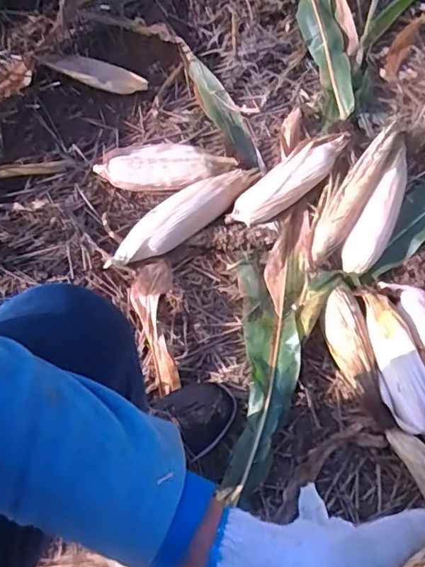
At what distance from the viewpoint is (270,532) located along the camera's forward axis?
0.302 meters

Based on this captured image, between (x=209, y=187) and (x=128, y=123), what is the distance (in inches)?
10.82

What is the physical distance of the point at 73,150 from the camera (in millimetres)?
1018

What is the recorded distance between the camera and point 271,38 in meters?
1.111

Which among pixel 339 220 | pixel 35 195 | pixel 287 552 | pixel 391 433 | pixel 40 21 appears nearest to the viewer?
pixel 287 552

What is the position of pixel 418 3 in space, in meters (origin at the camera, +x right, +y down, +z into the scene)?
(0.439, -0.597, 1.105)

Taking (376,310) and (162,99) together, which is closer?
(376,310)

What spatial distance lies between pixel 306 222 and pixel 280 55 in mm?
400

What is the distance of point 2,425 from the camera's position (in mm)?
289

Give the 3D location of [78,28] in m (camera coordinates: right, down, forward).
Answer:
(-0.297, -0.566, 1.144)

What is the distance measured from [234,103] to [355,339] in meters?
0.547

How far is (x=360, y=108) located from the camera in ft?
3.238

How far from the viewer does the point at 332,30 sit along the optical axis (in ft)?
3.478

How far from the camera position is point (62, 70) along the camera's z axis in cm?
104.8

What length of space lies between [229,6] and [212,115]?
287 mm

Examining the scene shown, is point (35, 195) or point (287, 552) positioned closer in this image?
point (287, 552)

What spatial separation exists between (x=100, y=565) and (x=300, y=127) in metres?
0.811

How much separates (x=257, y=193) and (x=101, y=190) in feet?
0.993

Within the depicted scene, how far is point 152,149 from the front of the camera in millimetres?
995

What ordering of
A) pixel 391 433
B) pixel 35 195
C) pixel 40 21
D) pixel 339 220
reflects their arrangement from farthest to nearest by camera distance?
pixel 40 21 → pixel 35 195 → pixel 339 220 → pixel 391 433

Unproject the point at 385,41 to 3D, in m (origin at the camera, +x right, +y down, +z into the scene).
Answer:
(0.357, -0.499, 1.067)

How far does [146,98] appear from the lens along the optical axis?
3.604 feet
